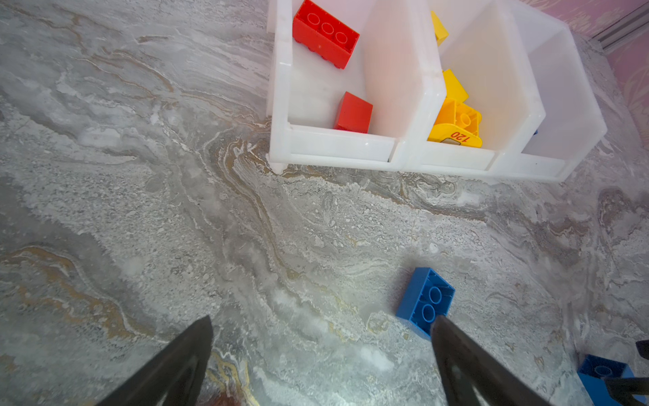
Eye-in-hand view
(1) Viewed in portrait after a clockwise quarter-turn, does the blue brick near (429, 295) lie toward the bottom or top?
Solution: bottom
(2) If the robot exchanged the positions of the blue brick near (429, 295) and the long red lego near (328, 37), would the long red lego near (328, 37) appear on the left or right of the blue brick near (429, 295)?
Solution: right
(3) Trimming the image upward from its lower edge, which of the long red lego near (328, 37) or the blue brick near (429, 295) is the last to be trimmed off?
Solution: the long red lego
